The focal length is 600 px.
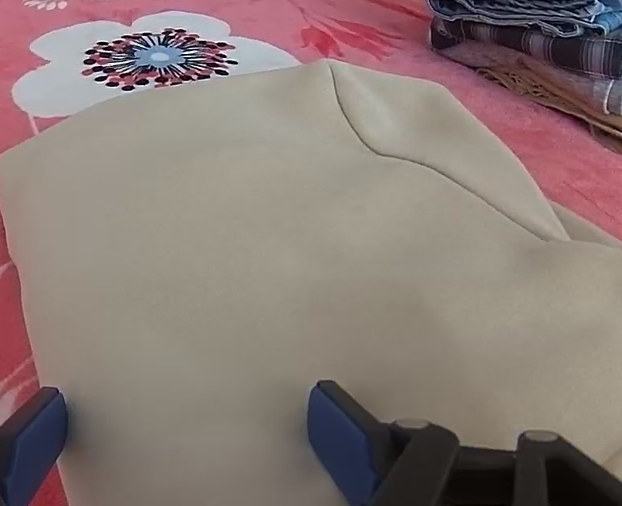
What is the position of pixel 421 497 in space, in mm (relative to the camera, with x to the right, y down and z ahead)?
(17, 35, 80)

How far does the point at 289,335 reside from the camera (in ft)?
0.575

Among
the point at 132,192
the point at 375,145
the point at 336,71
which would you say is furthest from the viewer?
the point at 336,71

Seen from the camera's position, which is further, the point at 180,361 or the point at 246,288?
the point at 246,288

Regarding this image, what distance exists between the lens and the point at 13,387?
0.198m

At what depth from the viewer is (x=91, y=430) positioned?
5.73 inches

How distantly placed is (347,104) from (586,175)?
0.227 metres

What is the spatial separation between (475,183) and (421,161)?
0.025 metres

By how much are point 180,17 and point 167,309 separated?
1.583ft

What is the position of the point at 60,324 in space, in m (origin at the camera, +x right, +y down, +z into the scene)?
(-0.076, 0.022, 0.168)

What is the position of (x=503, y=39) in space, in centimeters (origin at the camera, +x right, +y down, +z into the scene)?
(18.3, -19.1, 50.1)

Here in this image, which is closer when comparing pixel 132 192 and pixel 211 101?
pixel 132 192

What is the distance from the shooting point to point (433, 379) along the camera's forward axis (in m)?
0.169

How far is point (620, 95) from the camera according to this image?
441mm

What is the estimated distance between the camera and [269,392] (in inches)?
6.33

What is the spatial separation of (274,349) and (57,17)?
53.2 cm

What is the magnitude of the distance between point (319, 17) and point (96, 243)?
0.523 metres

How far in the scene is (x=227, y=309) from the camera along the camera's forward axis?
178mm

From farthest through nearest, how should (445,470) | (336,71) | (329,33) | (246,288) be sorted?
(329,33), (336,71), (246,288), (445,470)

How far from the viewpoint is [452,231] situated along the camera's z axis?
22.3 centimetres

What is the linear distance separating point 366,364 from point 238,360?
3.7 centimetres

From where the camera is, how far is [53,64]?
45.8cm

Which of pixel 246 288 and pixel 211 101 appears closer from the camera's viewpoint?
pixel 246 288
